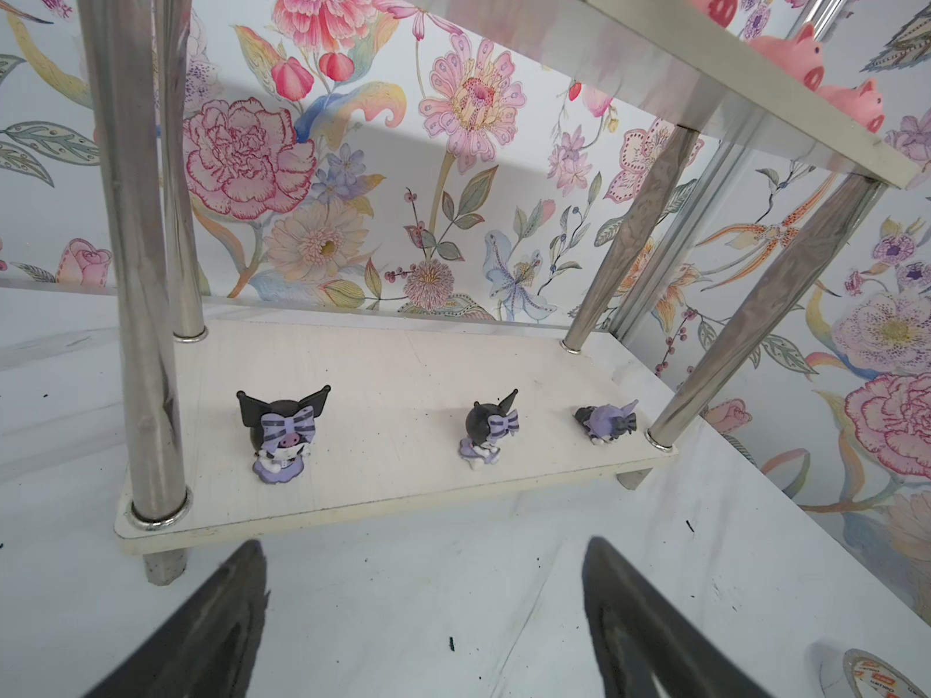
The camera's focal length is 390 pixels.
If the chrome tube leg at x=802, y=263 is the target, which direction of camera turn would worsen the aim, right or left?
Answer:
left
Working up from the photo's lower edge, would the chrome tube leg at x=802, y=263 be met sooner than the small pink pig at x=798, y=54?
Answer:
yes
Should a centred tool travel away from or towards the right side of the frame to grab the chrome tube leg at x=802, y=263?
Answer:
towards
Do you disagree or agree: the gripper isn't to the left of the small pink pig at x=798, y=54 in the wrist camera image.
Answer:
disagree
